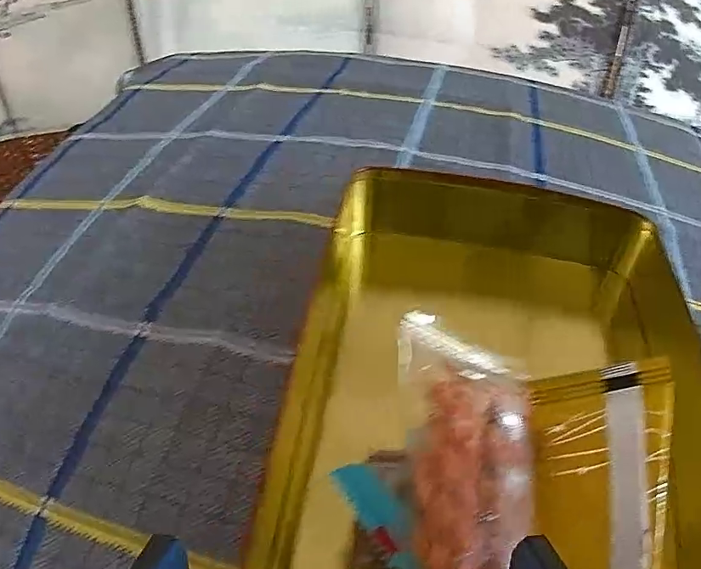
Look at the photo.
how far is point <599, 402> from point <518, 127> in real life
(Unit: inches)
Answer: ~14.0 in
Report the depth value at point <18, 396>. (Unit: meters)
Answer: ~0.237 m
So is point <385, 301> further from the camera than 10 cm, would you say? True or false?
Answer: true
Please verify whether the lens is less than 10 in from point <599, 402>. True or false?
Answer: true
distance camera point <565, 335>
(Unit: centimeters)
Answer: ~26.6 cm
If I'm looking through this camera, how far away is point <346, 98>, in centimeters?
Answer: ~48.5 cm
